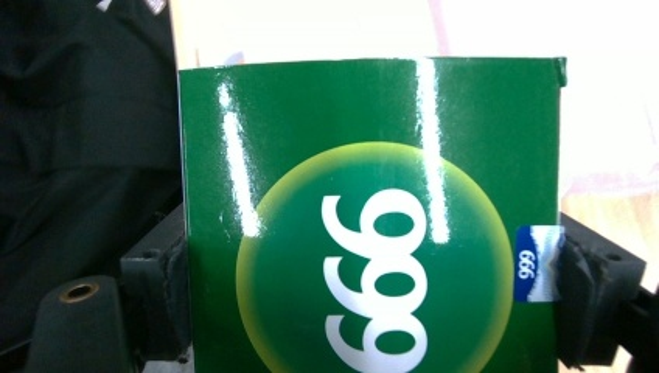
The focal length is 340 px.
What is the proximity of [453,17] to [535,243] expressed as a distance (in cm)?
32.3

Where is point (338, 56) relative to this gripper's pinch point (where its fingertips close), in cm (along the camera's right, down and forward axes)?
(-0.1, -12.4, 19.5)

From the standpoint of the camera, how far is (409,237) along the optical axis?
0.067 m

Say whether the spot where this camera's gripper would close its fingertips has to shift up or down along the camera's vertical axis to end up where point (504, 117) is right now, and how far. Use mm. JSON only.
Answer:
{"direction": "up", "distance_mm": 20}

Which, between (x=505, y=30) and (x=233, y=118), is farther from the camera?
(x=505, y=30)

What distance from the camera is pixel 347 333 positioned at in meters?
0.069

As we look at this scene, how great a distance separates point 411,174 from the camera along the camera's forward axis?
66 mm

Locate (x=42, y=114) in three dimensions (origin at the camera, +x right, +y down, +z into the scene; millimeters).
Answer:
(-217, -55, 254)

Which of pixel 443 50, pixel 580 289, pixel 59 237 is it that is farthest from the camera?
pixel 443 50

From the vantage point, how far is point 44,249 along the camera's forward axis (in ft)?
0.816

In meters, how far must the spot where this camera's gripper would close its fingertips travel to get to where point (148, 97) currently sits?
0.245

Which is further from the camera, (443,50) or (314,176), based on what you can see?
(443,50)

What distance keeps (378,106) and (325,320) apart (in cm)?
4.4

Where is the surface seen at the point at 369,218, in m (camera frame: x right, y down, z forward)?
(0.008, 0.006, 0.067)

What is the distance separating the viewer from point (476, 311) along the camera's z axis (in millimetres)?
69

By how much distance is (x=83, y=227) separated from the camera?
26.1cm

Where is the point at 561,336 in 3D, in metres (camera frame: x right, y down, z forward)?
(0.049, 0.032, 0.071)

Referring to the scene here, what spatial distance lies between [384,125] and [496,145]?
0.023 meters

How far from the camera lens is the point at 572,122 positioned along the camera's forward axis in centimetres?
32.7

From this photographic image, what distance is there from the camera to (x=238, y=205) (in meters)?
0.068

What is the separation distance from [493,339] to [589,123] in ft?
1.162

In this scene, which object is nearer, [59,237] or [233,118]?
[233,118]

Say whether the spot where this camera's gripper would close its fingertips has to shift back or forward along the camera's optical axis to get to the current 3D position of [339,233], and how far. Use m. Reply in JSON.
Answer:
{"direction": "back", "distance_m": 0.045}

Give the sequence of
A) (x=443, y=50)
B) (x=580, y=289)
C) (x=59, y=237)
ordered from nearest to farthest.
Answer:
1. (x=580, y=289)
2. (x=59, y=237)
3. (x=443, y=50)

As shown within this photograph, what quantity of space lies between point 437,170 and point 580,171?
33.6cm

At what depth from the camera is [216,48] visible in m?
0.292

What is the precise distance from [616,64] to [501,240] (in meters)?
0.402
